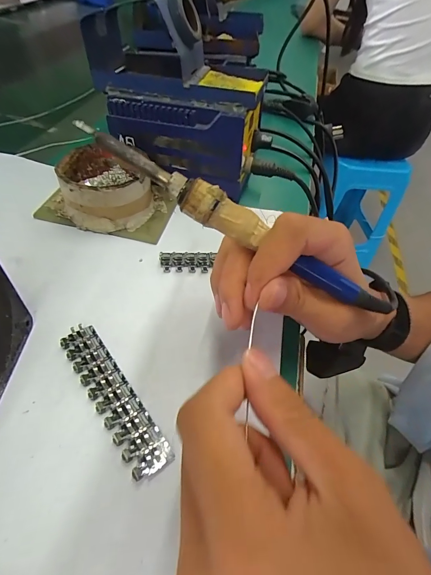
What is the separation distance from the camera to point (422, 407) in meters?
0.27

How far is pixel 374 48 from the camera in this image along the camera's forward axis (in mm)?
816

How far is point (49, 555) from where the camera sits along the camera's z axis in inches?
5.78

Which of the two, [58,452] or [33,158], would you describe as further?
[33,158]

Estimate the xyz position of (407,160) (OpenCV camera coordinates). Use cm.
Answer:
(63.6, -42.1, 103.6)

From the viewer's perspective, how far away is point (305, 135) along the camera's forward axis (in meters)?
0.47

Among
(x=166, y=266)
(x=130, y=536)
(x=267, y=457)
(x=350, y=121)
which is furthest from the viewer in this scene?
(x=350, y=121)

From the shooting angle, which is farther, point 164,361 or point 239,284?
point 164,361

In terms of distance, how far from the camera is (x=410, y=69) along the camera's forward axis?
84.3 centimetres

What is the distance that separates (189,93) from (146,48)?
0.18 m

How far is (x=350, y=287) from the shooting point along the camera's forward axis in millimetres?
190

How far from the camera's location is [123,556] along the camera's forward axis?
0.15m

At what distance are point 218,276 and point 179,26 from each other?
0.751 ft

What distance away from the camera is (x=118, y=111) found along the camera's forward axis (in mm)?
301

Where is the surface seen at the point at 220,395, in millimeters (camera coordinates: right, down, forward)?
(2, 42, 123)

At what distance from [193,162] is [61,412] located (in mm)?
249

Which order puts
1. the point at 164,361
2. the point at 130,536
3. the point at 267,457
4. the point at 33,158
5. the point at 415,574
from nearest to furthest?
1. the point at 415,574
2. the point at 267,457
3. the point at 130,536
4. the point at 164,361
5. the point at 33,158

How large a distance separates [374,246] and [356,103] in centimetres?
50.6

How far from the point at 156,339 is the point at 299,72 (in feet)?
3.72

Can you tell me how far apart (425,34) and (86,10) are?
0.91m

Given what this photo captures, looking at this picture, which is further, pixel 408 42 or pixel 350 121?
pixel 350 121

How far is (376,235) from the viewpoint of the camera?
3.913 feet

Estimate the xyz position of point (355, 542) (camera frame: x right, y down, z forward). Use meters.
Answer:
(0.044, 0.080, 0.098)
